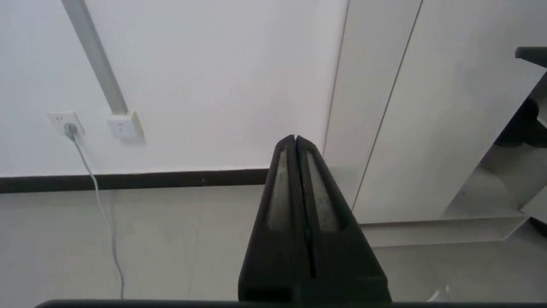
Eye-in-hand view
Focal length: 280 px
- How far is pixel column 140, row 39 from where the picture was taken?
[A] 2618mm
[B] 677mm
[C] 5147mm
[D] 1332mm
- B
- What depth would a depth sensor at the camera report for pixel column 205, row 39?
[A] 367mm
[B] 692mm
- B
- Need the farther of pixel column 129, row 159 and pixel column 120, row 56 from the camera.
[A] pixel column 120, row 56
[B] pixel column 129, row 159
- B
- Estimate the true distance between pixel column 353, row 151 and pixel column 140, row 39.
[A] 410mm
[B] 1226mm
[C] 851mm
[D] 591mm
- D
